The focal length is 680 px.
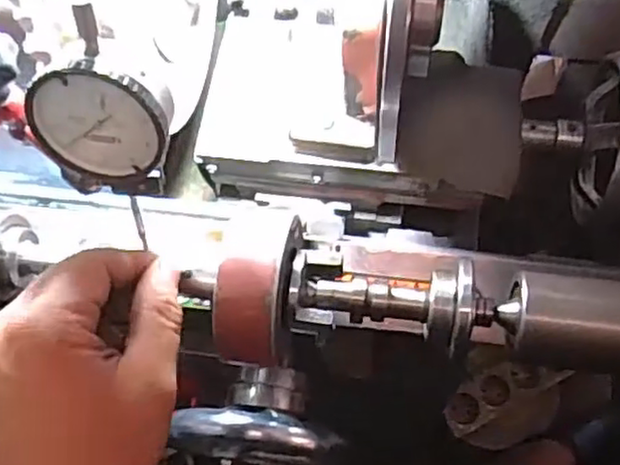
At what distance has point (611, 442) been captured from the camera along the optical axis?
24.46 inches

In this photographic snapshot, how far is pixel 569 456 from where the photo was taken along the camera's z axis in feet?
2.556

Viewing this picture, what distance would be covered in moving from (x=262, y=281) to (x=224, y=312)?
0.023 m

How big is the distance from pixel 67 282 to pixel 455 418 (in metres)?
0.645

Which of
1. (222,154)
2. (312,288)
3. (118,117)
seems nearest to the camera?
(118,117)

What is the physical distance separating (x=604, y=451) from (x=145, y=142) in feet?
1.830

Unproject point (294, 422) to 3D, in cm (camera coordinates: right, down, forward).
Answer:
(-1.0, 12.9, 45.6)

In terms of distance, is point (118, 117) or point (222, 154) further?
point (222, 154)

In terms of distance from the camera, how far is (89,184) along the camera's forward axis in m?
0.314

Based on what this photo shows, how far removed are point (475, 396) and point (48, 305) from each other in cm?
66.5

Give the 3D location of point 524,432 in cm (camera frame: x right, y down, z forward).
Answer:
(27.3, 25.5, 83.6)

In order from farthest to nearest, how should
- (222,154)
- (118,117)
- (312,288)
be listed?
(222,154) → (312,288) → (118,117)

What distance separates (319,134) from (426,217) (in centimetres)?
12.9

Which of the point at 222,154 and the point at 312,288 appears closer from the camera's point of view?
the point at 312,288

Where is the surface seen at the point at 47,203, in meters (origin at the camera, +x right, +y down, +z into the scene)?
(-0.169, -0.018, 0.451)

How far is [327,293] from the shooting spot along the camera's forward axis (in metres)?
0.353

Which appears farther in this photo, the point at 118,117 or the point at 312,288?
the point at 312,288

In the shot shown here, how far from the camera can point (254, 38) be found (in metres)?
0.555

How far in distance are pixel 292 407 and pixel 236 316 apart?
173 millimetres

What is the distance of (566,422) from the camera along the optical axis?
86.3 centimetres

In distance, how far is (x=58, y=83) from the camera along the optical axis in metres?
0.270

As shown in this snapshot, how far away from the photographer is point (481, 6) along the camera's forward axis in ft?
2.082

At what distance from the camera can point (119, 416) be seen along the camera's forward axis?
0.269 meters
